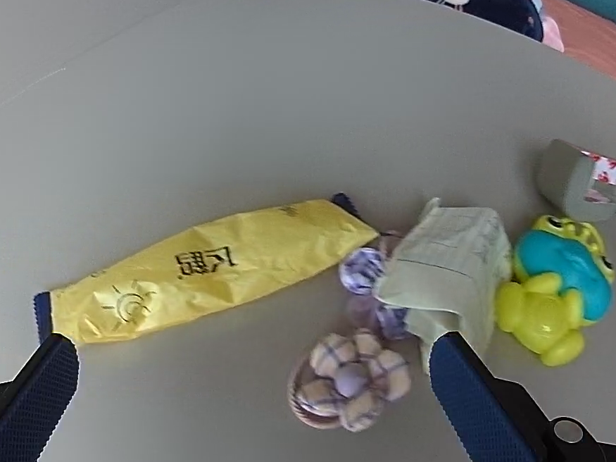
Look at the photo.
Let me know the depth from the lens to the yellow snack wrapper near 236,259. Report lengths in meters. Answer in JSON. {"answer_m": 0.170}
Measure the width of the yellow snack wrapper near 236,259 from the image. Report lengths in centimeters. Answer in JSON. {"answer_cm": 3.6}
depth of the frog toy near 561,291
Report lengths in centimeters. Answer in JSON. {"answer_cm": 14.9}
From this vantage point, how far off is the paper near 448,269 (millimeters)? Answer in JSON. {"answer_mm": 146}
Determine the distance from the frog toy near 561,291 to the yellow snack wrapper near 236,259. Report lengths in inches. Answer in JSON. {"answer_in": 5.5}
